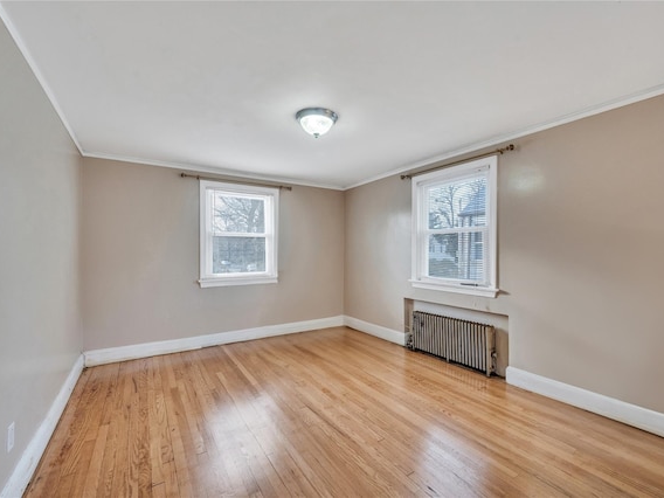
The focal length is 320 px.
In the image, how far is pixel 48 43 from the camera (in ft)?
5.81

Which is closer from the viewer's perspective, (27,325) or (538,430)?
(27,325)

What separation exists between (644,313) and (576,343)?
529 mm

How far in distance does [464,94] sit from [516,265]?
1.72 m

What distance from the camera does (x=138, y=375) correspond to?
3381mm

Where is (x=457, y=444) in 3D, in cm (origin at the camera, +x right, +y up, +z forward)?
(85, -132, 210)

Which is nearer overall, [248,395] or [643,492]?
[643,492]

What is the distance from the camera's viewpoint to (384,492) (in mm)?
1697

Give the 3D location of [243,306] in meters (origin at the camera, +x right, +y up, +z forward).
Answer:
(-1.28, -0.85, 4.63)

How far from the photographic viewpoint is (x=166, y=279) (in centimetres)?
411

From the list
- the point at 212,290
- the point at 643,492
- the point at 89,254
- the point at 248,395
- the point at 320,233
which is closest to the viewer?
the point at 643,492

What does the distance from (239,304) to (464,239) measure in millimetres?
3174

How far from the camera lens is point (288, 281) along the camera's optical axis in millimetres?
5024

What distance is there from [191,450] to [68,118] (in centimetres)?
284

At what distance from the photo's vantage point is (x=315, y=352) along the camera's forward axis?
13.4 feet

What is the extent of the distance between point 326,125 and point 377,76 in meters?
0.66

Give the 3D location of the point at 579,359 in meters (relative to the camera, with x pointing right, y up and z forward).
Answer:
(2.08, -0.93, 2.59)

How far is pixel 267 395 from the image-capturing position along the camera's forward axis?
2.88m

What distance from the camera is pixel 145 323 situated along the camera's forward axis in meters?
3.98

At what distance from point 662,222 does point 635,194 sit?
261mm

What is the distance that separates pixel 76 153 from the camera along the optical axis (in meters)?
3.34

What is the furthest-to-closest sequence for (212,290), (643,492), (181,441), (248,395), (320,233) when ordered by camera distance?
(320,233), (212,290), (248,395), (181,441), (643,492)

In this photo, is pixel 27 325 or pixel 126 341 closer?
pixel 27 325
